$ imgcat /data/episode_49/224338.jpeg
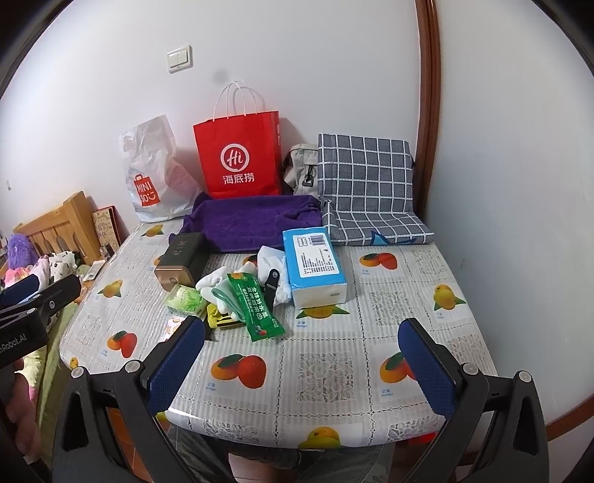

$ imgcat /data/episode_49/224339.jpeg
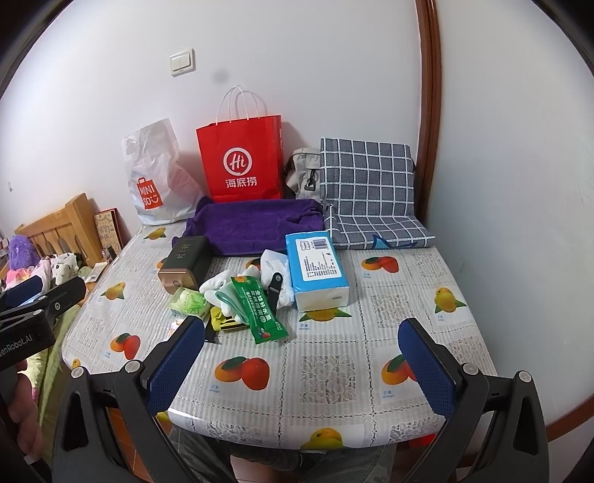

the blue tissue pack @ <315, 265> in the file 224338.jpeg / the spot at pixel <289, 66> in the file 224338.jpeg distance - 0.60 m
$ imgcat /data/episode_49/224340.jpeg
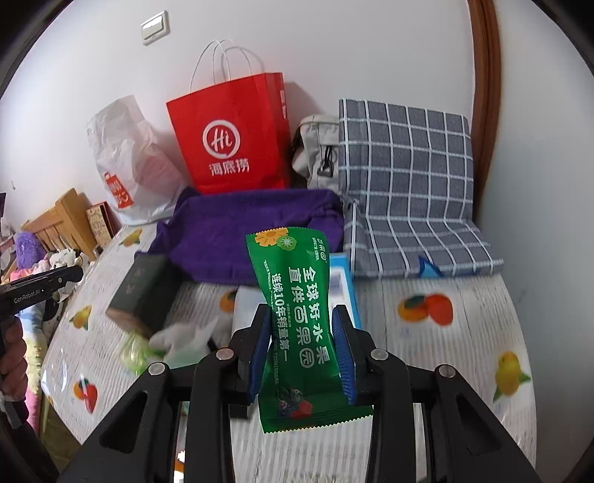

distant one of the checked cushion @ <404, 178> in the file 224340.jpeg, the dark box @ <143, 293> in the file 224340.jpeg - the checked cushion
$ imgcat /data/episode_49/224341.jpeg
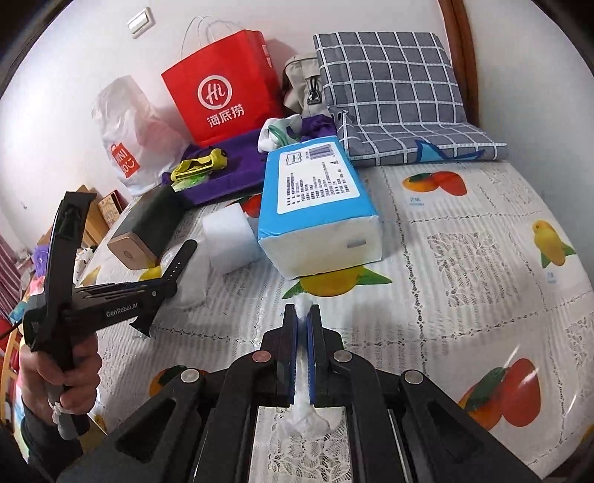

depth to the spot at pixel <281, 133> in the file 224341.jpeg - 0.30 m
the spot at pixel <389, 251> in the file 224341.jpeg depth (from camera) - 0.19 m
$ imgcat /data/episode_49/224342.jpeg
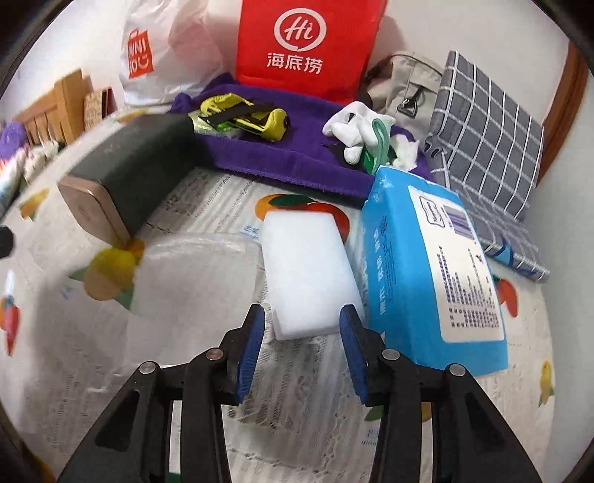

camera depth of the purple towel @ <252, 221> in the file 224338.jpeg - 0.60 m
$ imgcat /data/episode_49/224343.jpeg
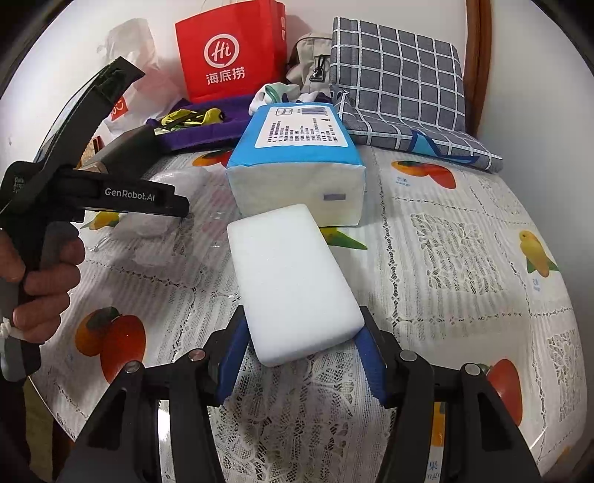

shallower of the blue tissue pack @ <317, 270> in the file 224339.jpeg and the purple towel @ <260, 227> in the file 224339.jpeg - the blue tissue pack
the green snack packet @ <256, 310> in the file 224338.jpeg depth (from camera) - 0.34 m
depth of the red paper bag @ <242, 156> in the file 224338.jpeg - 0.58 m
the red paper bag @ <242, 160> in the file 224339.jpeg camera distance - 0.59 m
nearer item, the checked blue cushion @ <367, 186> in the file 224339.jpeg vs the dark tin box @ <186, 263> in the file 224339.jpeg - the dark tin box
